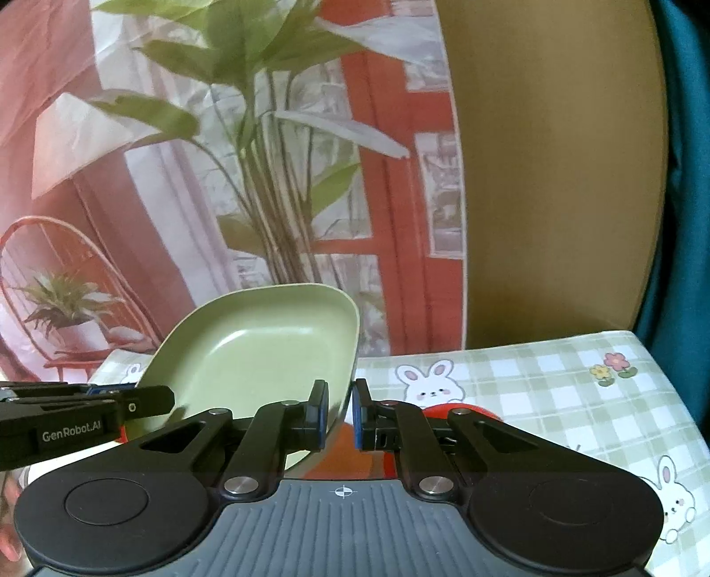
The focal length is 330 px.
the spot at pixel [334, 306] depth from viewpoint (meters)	0.20
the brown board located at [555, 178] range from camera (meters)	0.33
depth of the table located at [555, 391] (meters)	0.33
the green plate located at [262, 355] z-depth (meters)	0.20
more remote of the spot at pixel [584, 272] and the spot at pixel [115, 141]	spot at pixel [584, 272]
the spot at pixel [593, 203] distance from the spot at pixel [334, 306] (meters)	0.39
